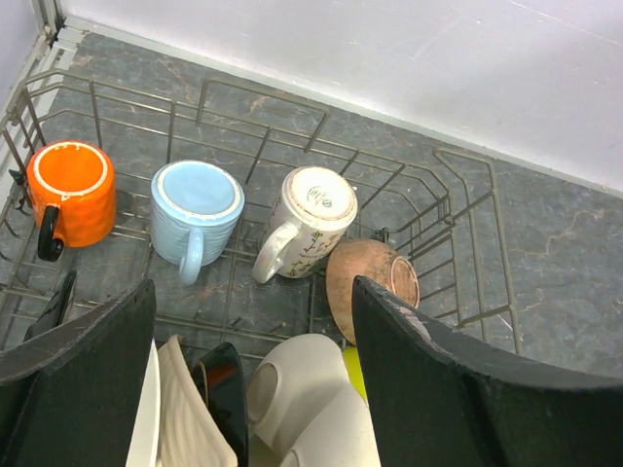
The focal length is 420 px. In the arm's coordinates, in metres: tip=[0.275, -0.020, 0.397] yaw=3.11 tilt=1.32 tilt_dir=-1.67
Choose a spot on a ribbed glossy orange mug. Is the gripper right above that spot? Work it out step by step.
Ribbed glossy orange mug: pixel (71, 175)
Spot straight below the gripper: (177, 385)
Gap right in the picture ≈ -0.129 m
Gap up in the picture ≈ 0.190 m
Picture right, in the arm's axes = (cos(yaw), sin(yaw)) = (cos(3.11), sin(3.11)) = (-1.000, 0.032)
Picture up, in the arm's axes = (-sin(yaw), cos(yaw)) = (-0.032, -1.000)
Move = gap right * picture right + gap up * picture up = -0.129 * (-1.000, 0.032) + 0.190 * (-0.032, -1.000) = (0.123, -0.194) m
New position = tip + move = (0.275, -0.020) + (0.123, -0.194) = (0.398, -0.214) m
Distance to move = sqrt(0.123^2 + (-0.194)^2) = 0.230 m
Lined up (within 0.02 m)? 0.230 >= 0.02, so no
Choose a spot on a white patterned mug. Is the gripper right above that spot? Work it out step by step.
White patterned mug: pixel (312, 216)
Spot straight below the gripper: (177, 385)
Gap right in the picture ≈ 0.117 m
Gap up in the picture ≈ 0.155 m
Picture right, in the arm's axes = (cos(yaw), sin(yaw)) = (cos(3.11), sin(3.11)) = (-1.000, 0.032)
Picture up, in the arm's axes = (-sin(yaw), cos(yaw)) = (-0.032, -1.000)
Move = gap right * picture right + gap up * picture up = 0.117 * (-1.000, 0.032) + 0.155 * (-0.032, -1.000) = (-0.122, -0.151) m
New position = tip + move = (0.275, -0.020) + (-0.122, -0.151) = (0.153, -0.171) m
Distance to move = sqrt((-0.122)^2 + (-0.151)^2) = 0.194 m
Lined up (within 0.02 m)? 0.194 >= 0.02, so no
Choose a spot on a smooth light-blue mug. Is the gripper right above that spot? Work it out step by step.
Smooth light-blue mug: pixel (198, 197)
Spot straight below the gripper: (177, 385)
Gap right in the picture ≈ 0.001 m
Gap up in the picture ≈ 0.184 m
Picture right, in the arm's axes = (cos(yaw), sin(yaw)) = (cos(3.11), sin(3.11)) = (-1.000, 0.032)
Picture up, in the arm's axes = (-sin(yaw), cos(yaw)) = (-0.032, -1.000)
Move = gap right * picture right + gap up * picture up = 0.001 * (-1.000, 0.032) + 0.184 * (-0.032, -1.000) = (-0.007, -0.184) m
New position = tip + move = (0.275, -0.020) + (-0.007, -0.184) = (0.268, -0.204) m
Distance to move = sqrt((-0.007)^2 + (-0.184)^2) = 0.184 m
Lined up (within 0.02 m)? 0.184 >= 0.02, so no
